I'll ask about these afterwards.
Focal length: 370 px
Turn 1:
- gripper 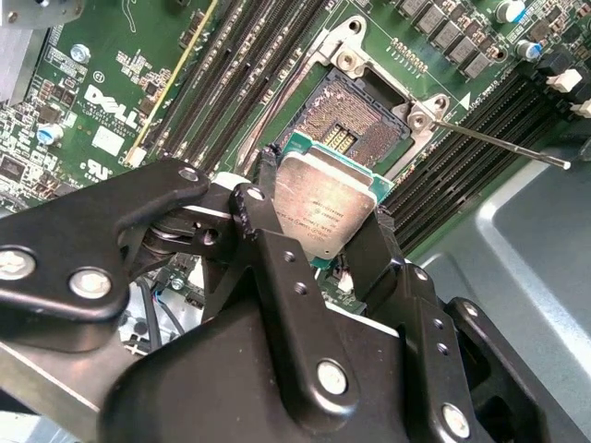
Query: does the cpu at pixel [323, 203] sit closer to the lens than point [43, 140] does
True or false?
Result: true
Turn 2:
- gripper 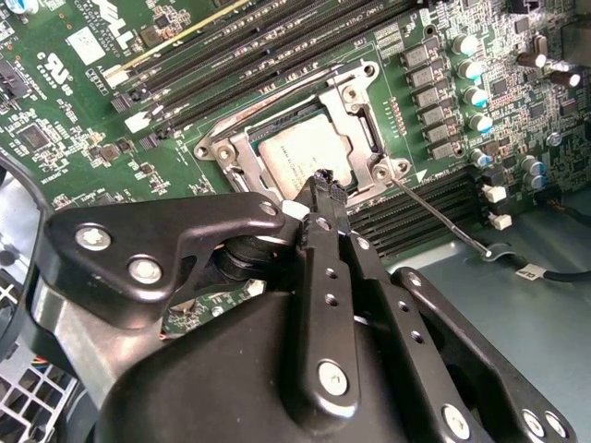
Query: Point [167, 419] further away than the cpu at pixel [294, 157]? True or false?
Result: false
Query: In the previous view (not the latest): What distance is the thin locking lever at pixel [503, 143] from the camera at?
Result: 5.4 inches
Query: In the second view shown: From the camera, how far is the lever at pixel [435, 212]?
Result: 7.4 inches
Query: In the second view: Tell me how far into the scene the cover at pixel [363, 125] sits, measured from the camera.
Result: 7.3 inches
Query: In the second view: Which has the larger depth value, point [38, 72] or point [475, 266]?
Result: point [475, 266]
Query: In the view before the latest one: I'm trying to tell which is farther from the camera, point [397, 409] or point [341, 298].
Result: point [341, 298]
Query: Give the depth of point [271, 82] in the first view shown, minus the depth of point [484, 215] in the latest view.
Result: -1.5 inches
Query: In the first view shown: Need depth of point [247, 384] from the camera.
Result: 2.5 inches
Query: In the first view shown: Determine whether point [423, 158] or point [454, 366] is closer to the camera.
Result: point [454, 366]
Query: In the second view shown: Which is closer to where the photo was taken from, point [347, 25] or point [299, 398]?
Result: point [299, 398]
